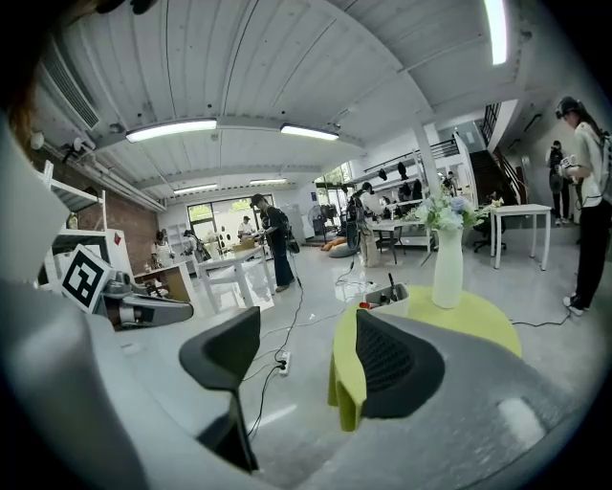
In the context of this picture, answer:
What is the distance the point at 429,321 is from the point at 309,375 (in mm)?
880

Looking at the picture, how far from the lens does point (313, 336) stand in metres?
1.131

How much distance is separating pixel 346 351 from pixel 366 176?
3647 millimetres

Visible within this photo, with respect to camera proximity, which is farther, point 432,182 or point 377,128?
point 377,128

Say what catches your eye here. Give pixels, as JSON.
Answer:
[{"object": "pen holder", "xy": [386, 292]}]

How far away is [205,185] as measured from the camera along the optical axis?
3.166 metres

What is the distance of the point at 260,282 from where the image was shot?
2.701 metres

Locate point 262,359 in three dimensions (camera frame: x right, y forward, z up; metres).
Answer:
(-0.350, 0.940, -0.938)

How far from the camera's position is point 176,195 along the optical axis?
12.222ft

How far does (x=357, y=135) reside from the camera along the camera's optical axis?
9.594 feet

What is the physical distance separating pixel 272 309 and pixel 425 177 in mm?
3737

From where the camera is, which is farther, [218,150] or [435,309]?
[218,150]

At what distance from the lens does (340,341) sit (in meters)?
0.328

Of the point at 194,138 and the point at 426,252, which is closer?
the point at 194,138

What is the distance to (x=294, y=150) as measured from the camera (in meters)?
3.267

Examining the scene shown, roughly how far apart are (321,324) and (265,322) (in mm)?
633

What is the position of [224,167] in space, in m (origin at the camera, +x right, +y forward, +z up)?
(-2.089, 3.160, 1.892)

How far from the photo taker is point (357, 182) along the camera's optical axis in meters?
3.552
